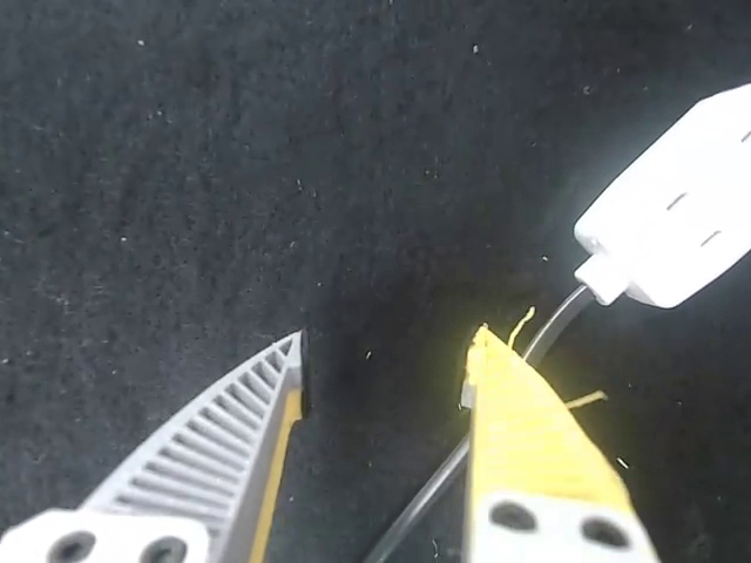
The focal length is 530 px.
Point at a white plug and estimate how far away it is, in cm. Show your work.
Pixel: (669, 225)
Endpoints: (640, 156), (737, 261)
Span in pixels = √((737 − 640)² + (261 − 156)²) = 143 px
Actual span ≈ 3.2 cm
Distance from the camera = focal length × actual span / span in pixels = 530 × 3.2 / 143 = 11.9 cm
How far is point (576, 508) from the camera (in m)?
0.08
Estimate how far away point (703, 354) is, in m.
0.14
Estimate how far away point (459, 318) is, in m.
0.14
